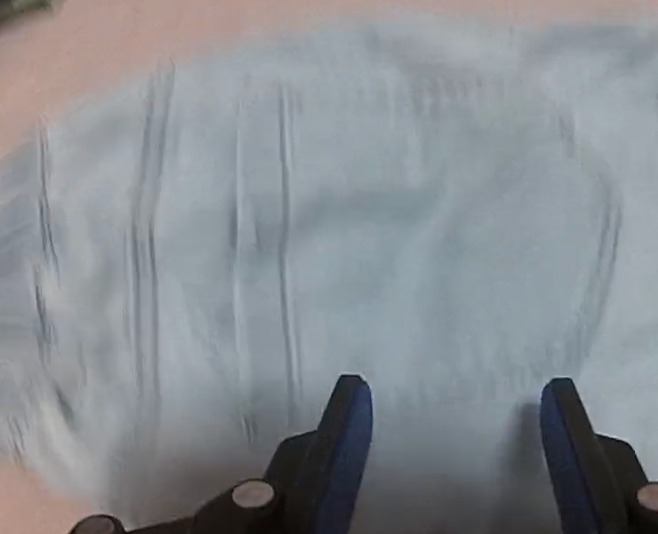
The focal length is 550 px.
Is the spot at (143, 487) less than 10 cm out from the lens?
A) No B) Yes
A
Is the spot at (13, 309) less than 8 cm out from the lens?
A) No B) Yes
A
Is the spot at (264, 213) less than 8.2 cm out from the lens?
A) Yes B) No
B
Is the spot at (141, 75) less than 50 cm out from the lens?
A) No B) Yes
B
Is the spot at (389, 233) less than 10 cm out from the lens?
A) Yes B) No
B
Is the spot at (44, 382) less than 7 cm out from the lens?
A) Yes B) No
B
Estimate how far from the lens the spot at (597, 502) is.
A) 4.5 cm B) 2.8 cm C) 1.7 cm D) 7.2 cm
D
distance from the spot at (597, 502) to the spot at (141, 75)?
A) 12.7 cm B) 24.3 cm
B
